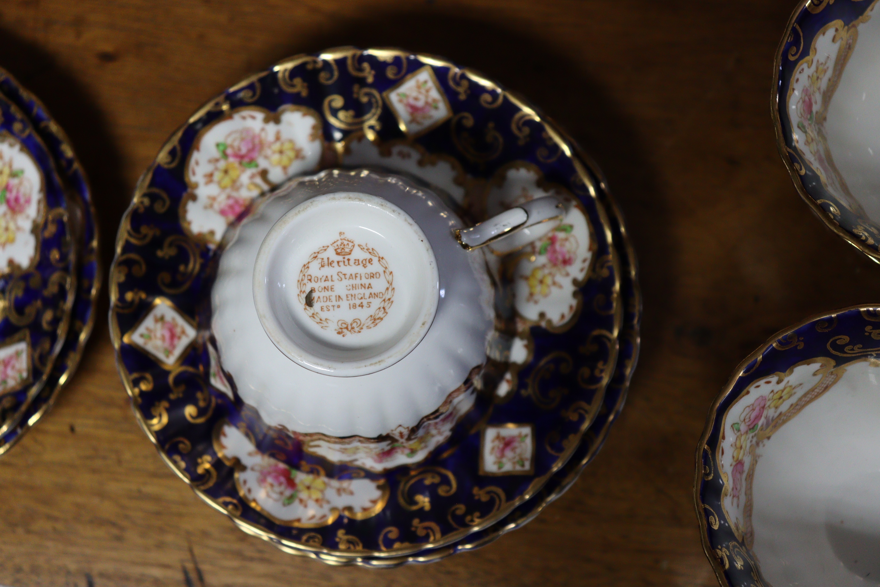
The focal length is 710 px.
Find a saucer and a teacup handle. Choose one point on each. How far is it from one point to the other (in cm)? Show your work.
Saucer: pixel (458, 167), depth ≈ 21.0 cm
Teacup handle: pixel (515, 224), depth ≈ 16.9 cm
Difference across the image ≈ 2.4 cm
Depth difference = 21.0 − 16.9 = 4.1 cm
Straight-line distance = √(difference across the image² + depth difference²) = √(2.4² + 4.1²) = 4.8 cm
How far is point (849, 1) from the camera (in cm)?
17.8
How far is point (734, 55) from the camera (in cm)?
22.4
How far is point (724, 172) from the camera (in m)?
0.221
